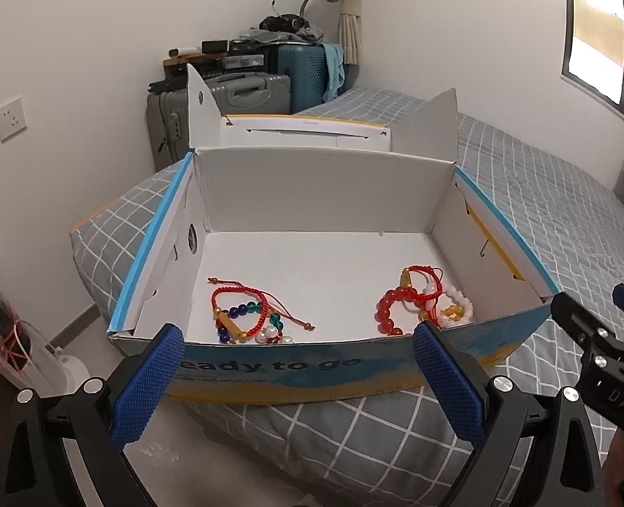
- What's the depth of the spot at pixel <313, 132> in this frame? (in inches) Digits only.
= 20.2
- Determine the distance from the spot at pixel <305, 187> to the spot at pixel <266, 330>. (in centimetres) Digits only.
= 17.3
